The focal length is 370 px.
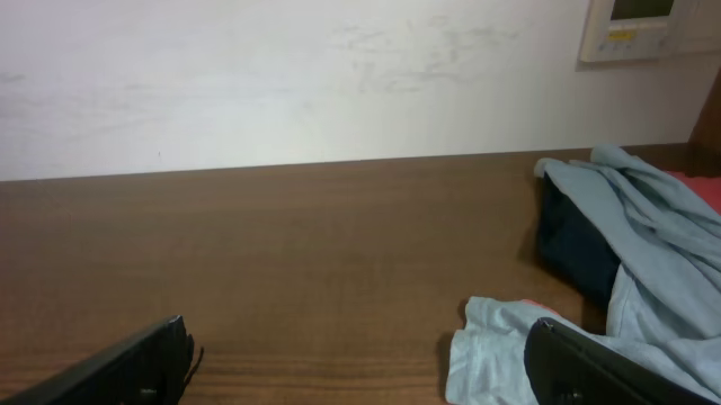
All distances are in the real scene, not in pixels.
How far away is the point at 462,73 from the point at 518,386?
461mm

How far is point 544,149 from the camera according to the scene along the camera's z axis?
24.45 inches

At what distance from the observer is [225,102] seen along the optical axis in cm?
58.4

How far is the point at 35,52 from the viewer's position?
1.793ft

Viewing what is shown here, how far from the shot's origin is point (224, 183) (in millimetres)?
582

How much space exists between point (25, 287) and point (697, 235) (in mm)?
682

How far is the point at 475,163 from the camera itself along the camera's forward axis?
0.58 metres

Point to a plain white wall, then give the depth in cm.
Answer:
(282,78), 56.5 cm

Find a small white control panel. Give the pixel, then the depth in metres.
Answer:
(648, 27), 0.518 metres

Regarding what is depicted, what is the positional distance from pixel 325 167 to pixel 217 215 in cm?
19.5

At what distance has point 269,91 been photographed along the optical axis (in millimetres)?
574

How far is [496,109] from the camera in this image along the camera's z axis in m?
0.59

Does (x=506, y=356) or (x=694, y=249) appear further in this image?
(x=694, y=249)

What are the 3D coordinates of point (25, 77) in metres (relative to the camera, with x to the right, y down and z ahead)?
(-0.517, -0.194, 0.564)

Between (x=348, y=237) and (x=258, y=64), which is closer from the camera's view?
(x=348, y=237)

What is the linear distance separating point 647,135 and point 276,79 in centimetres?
62.1

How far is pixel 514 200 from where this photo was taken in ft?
1.57

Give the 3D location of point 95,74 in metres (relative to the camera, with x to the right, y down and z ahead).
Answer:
(-0.408, -0.197, 0.563)

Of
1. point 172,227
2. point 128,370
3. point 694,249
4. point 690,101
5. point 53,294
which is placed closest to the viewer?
point 128,370
